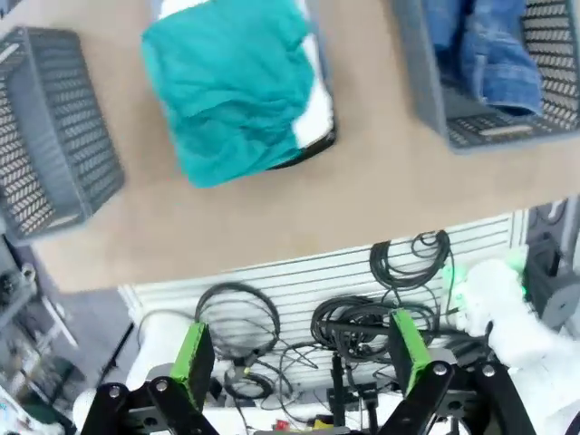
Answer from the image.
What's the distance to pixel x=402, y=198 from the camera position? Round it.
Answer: 19in.
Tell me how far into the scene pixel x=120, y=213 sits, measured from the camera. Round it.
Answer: 20in.
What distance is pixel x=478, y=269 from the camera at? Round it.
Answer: 26in.
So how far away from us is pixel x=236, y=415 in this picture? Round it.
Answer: 36in.
